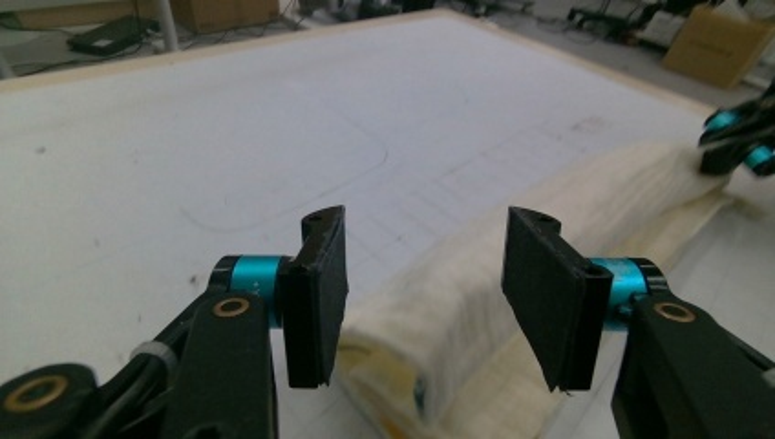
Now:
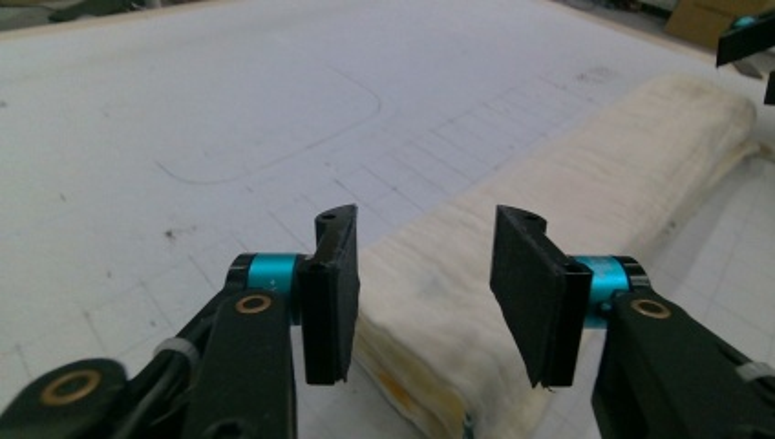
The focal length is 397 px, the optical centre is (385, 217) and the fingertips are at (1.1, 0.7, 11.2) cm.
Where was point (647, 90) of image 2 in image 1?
[635, 146]
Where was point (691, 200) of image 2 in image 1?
[671, 249]
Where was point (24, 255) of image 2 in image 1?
[64, 298]
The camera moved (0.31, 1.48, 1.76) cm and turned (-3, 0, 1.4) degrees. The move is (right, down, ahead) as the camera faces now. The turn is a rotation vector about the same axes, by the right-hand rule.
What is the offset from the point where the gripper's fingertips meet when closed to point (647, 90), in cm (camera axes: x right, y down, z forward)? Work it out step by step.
Same point in image 1: (635, 146)
Lens distortion: small
Corrected for the turn = (635, 146) rotated by (3, 0, -1.4) degrees = (636, 118)
Parallax in y = 118 - 90 = 28 px
Pixels from centre = 118 - 217 = -99 px
Depth = (focal length · move down - pixels from centre · move ahead) / parallax = (397 · 1.48 - (-99) · 1.76) / 28 = (587.56 - (-174.24)) / 28 = 761.8 / 28 = 27.2 cm
Right of the camera ≈ 18.2 cm
Down from the camera ≈ -8.8 cm
From the fingertips = (right, down, depth) - fingertips = (18.2, -8.8, 27.2) - (1.1, 0.7, 11.2) = (17.1, -9.5, 16.0) cm
If I closed now, would that point be between the fingertips? no
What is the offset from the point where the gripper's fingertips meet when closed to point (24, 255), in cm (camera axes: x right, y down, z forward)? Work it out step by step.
Same point in image 1: (64, 298)
Lens distortion: small
Corrected for the turn = (64, 298) rotated by (3, 0, -1.4) degrees = (69, 284)
Parallax in x = 69 - 24 = 45 px
Pixels from centre = 69 - 385 = -316 px
Depth = (focal length · move right - pixels from centre · move ahead) / parallax = (397 · 0.31 - (-316) · 1.76) / 45 = (123.07 - (-556.16)) / 45 = 679.23 / 45 = 15.1 cm
Right of the camera ≈ -13.9 cm
Down from the camera ≈ 1.4 cm
From the fingertips = (right, down, depth) - fingertips = (-13.9, 1.4, 15.1) - (1.1, 0.7, 11.2) = (-15.0, 0.7, 3.9) cm
If I closed now, would that point be between the fingertips? no
